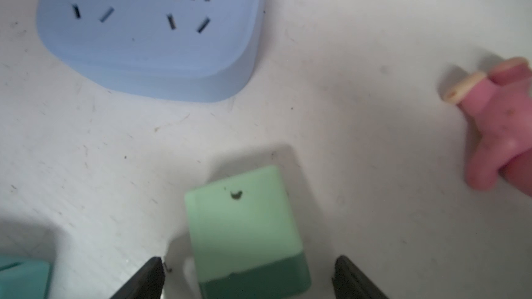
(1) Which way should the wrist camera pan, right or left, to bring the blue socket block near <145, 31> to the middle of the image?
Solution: left
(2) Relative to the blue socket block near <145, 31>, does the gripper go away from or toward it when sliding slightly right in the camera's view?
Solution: away from
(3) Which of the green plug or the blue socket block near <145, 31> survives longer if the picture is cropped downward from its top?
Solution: the green plug
